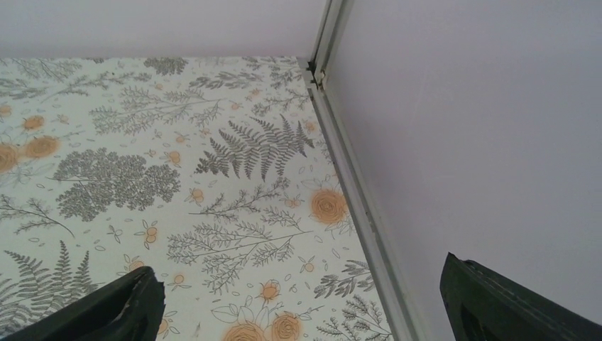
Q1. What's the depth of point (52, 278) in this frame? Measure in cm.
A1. about 27.5 cm

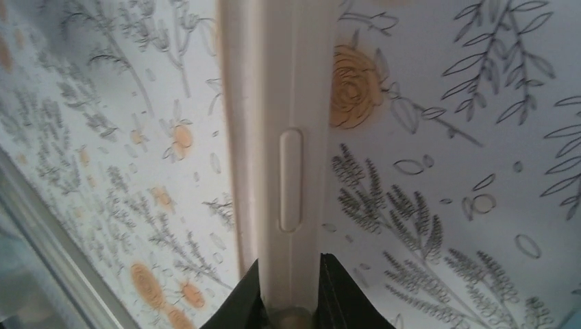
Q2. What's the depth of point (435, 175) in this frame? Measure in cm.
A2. about 9.1 cm

